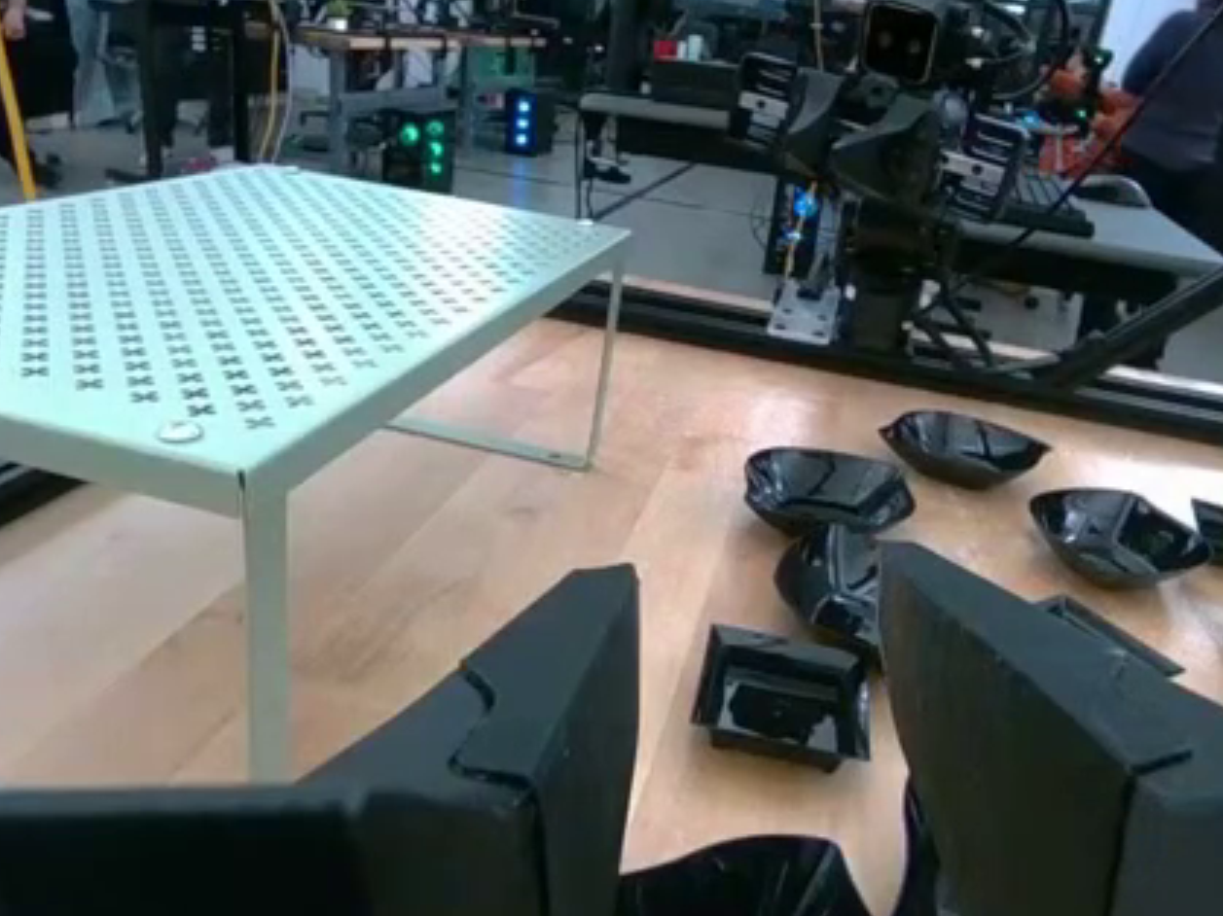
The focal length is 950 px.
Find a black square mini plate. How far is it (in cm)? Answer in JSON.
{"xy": [780, 704], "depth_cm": 34.1}
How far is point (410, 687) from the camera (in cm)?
34.8
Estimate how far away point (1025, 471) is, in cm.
60.2
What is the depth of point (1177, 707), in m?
0.066
